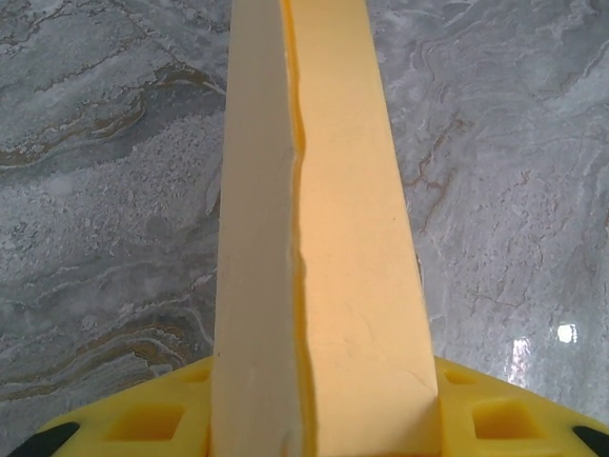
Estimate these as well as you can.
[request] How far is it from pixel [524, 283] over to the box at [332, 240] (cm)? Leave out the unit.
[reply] 15.6
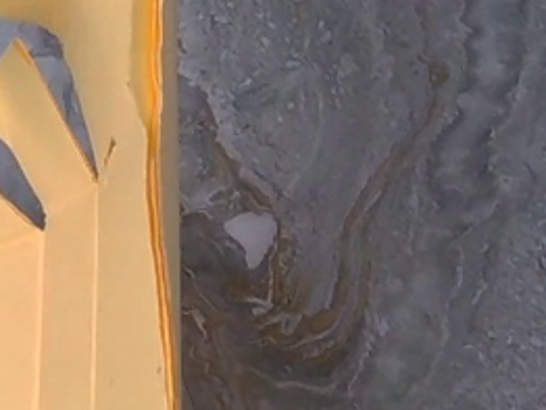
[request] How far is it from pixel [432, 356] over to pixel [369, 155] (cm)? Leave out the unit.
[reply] 7.8
